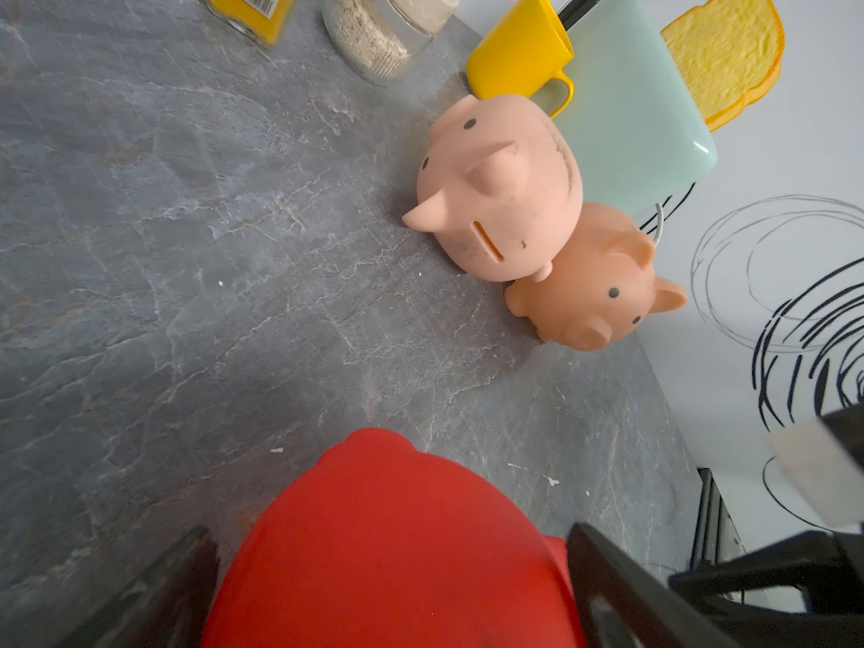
<question>Please estimate the fingertips' distance from the pale pink piggy bank at (496, 185). (in inches)</question>
<answer>7.1in</answer>
<question>Is the target, the peach-tan piggy bank at (592, 287), left or right of where the fingers are?</question>
<answer>right</answer>
<question>Determine the axial distance between the fingertips and the peach-tan piggy bank at (592, 287). (in inches)</question>
<answer>7.3in</answer>
